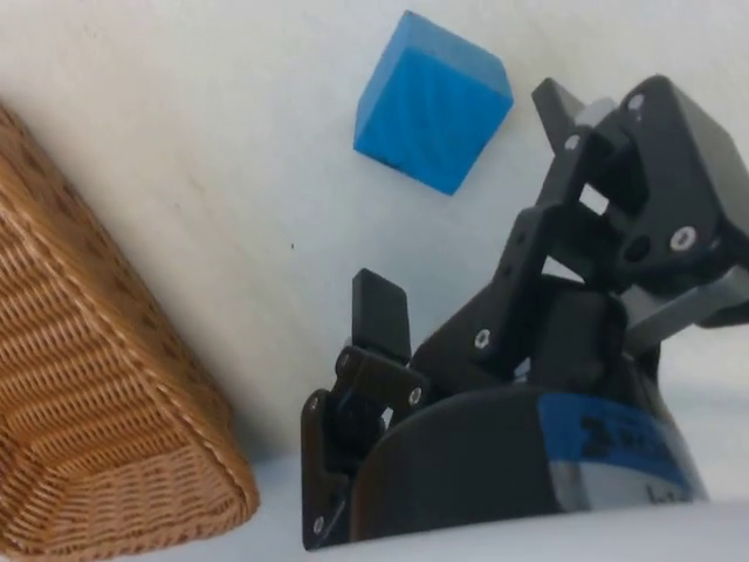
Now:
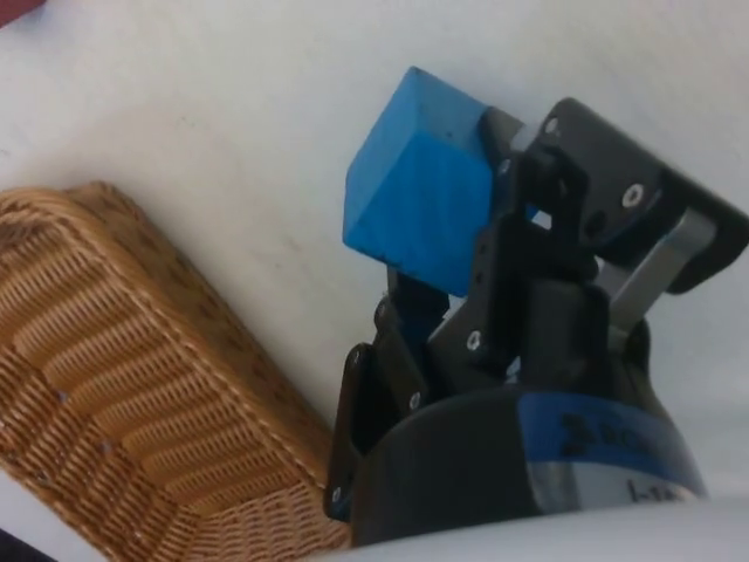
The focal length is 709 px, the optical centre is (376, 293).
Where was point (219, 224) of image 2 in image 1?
[115, 153]
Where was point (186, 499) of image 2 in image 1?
[54, 460]
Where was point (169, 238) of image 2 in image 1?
[56, 164]
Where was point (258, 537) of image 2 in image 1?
[133, 503]
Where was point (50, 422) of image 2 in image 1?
out of view
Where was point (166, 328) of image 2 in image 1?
[48, 258]
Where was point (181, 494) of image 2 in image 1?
[50, 455]
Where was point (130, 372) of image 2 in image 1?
[1, 315]
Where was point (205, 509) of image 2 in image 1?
[75, 473]
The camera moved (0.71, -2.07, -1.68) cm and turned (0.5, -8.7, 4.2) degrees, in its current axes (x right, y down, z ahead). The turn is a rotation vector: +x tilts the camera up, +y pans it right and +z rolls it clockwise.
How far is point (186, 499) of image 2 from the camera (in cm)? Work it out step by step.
Same point in image 1: (54, 460)
Lens distortion: small
With the camera's turn undone = (54, 460) rotated by (-0.5, 8.7, -4.2) degrees = (188, 476)
Disparity in y = 476 - 499 = -23 px
Pixels from centre = 476 - 293 = 183 px
Depth = (focal length * move down - pixels from centre * move ahead) / disparity = (709 * (-2.07) - 183 * (-1.68)) / (-23) = (-1467.63 - (-307.44)) / (-23) = -1160.19 / (-23) = 50.4 cm
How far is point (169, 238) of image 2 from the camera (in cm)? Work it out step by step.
Same point in image 1: (56, 164)
Lens distortion: small
With the camera's turn undone = (56, 164) rotated by (-0.5, 8.7, -4.2) degrees = (171, 196)
Disparity in y = 196 - 238 = -42 px
Pixels from centre = 196 - 293 = -97 px
Depth = (focal length * move down - pixels from centre * move ahead) / disparity = (709 * (-2.07) - (-97) * (-1.68)) / (-42) = (-1467.63 - 162.96) / (-42) = -1630.59 / (-42) = 38.8 cm
